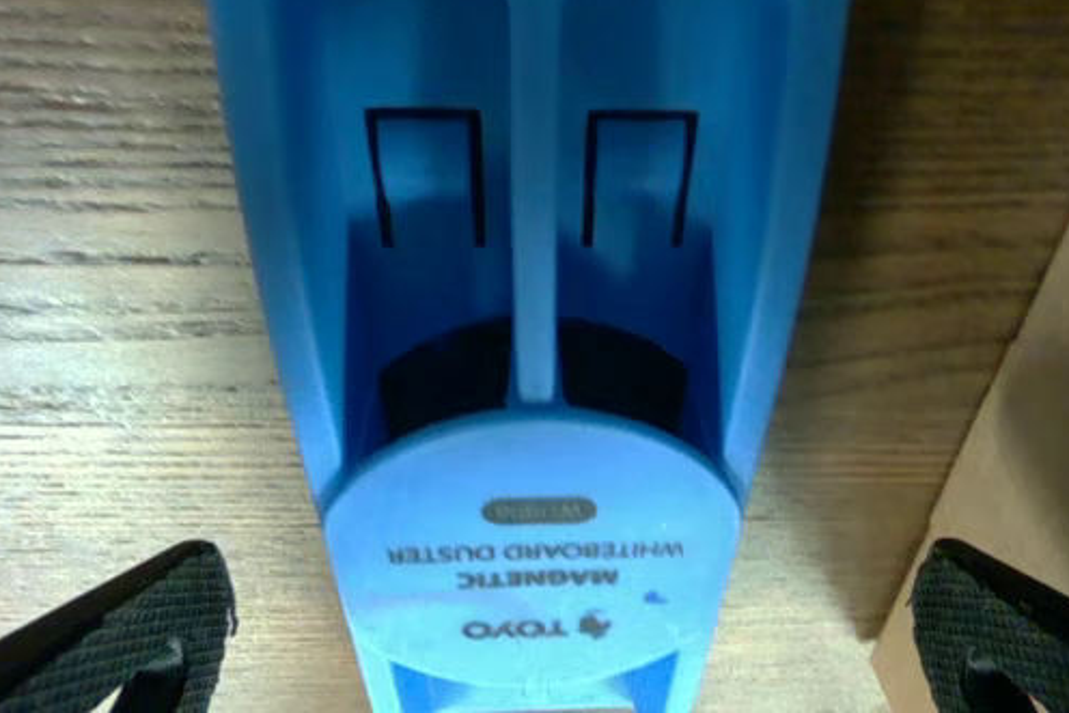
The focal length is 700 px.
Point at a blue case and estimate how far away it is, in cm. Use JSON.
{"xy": [529, 108], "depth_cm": 6.1}
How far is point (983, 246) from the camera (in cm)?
9.9
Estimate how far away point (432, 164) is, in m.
0.077
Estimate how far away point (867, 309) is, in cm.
10.4
